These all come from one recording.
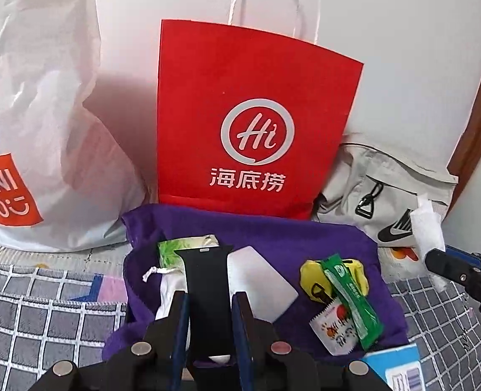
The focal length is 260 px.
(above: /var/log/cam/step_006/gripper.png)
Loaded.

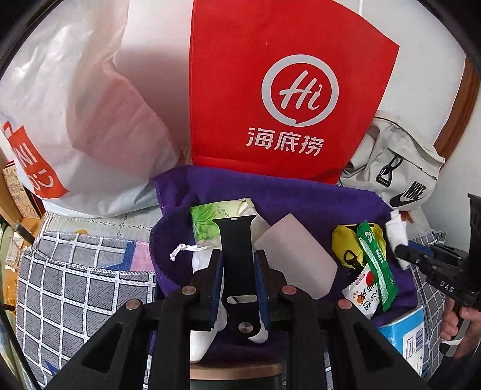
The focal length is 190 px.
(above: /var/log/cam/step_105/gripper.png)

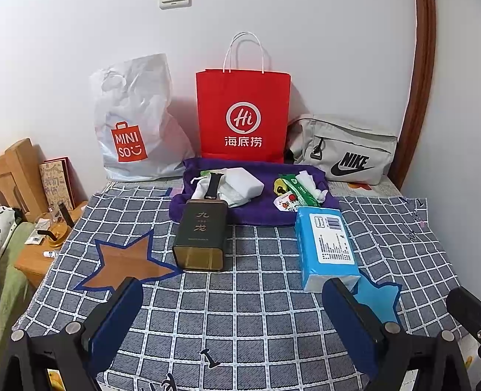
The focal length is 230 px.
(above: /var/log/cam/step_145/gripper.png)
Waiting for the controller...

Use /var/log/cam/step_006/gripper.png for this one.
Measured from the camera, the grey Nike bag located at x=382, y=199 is 37.5 cm away.
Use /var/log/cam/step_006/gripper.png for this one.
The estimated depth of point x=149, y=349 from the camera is 6.9 cm.
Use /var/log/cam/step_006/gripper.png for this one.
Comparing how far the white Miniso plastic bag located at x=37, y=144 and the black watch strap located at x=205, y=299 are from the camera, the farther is the white Miniso plastic bag.
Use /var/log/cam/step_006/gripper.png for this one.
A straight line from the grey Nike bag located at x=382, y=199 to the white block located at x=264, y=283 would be 25.6 cm long.
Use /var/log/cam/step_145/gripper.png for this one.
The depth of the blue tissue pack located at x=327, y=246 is 34.3 cm.
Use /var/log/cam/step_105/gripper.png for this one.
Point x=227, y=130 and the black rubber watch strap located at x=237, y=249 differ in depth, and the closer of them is the black rubber watch strap located at x=237, y=249.
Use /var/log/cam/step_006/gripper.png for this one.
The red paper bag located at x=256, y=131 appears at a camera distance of 28.8 cm.
